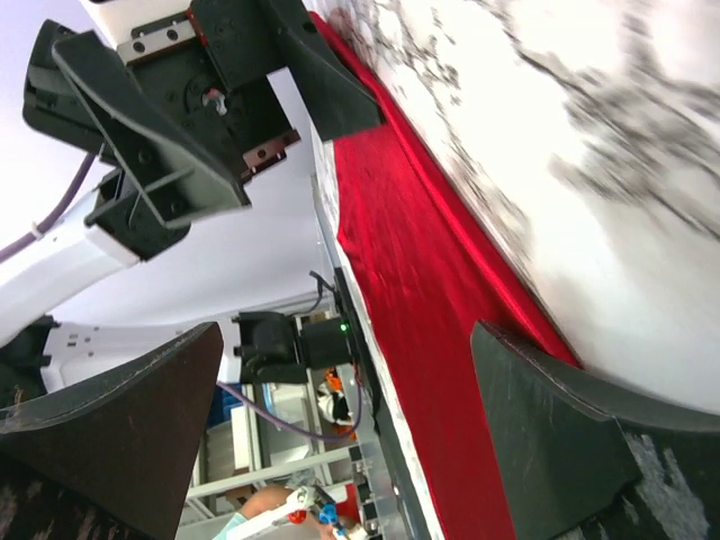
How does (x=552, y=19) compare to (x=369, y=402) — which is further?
(x=369, y=402)

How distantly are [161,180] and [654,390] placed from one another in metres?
0.226

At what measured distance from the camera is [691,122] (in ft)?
0.216

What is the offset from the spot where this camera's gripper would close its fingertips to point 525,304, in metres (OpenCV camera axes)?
(0.051, -0.011, -0.026)

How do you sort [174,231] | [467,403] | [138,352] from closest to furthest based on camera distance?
[467,403] → [174,231] → [138,352]

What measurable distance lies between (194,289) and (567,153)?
32.57 inches

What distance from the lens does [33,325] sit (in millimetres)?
451

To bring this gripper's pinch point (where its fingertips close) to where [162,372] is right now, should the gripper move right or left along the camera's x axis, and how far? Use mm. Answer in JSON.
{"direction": "left", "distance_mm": 42}

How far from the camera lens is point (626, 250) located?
0.276ft

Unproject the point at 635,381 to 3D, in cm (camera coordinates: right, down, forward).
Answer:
(5.6, 2.2, 9.0)

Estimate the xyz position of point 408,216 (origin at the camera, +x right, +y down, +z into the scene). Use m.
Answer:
(0.023, -0.028, 0.221)

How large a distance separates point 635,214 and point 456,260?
9.0 cm

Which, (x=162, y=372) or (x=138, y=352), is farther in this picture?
(x=138, y=352)

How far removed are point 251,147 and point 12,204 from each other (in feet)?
1.774

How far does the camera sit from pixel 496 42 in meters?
0.112

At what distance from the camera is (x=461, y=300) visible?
17.1 cm

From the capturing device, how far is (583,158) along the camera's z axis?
90 mm

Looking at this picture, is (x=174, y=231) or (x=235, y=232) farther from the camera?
(x=235, y=232)

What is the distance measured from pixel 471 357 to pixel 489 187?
0.073 m

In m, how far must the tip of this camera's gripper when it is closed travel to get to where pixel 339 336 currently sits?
0.405

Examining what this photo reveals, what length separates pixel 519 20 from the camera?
0.331ft

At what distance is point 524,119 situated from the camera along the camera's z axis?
0.354 ft

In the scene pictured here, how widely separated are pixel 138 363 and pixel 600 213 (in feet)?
0.356

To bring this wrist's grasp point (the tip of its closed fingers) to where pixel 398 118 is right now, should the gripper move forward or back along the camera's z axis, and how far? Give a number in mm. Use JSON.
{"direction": "forward", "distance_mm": 51}

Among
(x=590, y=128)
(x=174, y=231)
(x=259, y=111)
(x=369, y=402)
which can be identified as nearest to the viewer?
(x=590, y=128)

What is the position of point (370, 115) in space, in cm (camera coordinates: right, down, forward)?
(0.4, -8.2, 23.1)

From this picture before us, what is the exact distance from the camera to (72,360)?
1.463 feet
